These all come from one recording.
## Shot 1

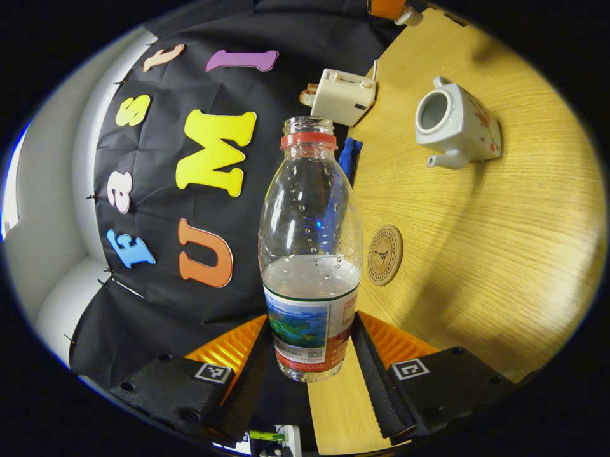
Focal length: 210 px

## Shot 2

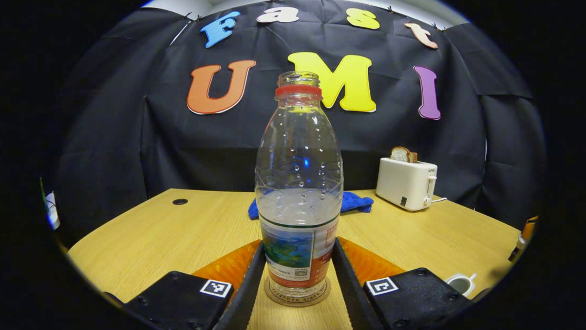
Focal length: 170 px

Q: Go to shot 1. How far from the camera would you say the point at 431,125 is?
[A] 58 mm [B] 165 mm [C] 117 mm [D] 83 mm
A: C
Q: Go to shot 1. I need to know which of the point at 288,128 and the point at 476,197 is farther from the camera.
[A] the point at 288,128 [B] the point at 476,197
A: B
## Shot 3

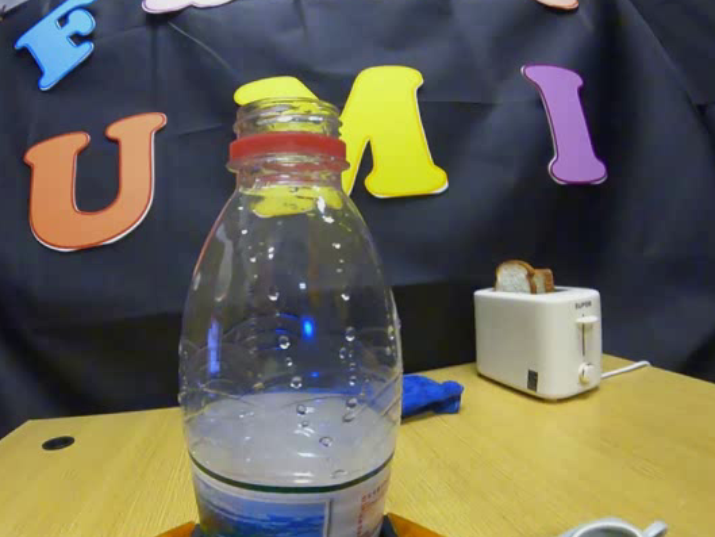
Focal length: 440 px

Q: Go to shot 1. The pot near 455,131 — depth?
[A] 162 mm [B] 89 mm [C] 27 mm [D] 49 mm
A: B
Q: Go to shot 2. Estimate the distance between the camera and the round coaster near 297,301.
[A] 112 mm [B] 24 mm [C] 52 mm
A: A
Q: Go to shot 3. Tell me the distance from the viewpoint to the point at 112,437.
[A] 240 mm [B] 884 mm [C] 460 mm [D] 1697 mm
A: C
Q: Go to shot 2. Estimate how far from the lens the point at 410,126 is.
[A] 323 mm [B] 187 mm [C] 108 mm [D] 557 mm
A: D
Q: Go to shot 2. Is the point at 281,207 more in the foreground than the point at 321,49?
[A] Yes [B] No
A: A
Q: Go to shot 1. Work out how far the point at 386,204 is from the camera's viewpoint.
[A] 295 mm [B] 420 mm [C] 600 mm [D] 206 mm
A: A
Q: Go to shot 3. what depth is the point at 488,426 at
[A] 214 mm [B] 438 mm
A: B
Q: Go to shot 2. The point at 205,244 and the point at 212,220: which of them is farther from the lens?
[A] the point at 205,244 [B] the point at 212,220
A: B
